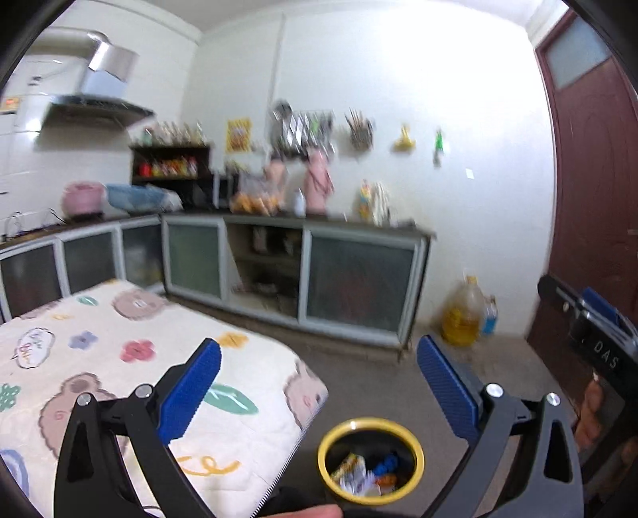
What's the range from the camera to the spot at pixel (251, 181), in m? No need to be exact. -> Approximately 1.40 m.
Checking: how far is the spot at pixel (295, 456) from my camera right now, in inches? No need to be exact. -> About 27 in.
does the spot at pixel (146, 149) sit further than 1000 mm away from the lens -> Yes
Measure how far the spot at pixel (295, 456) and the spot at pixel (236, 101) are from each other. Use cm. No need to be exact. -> They're about 251 cm apart.
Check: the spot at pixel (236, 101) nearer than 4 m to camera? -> Yes
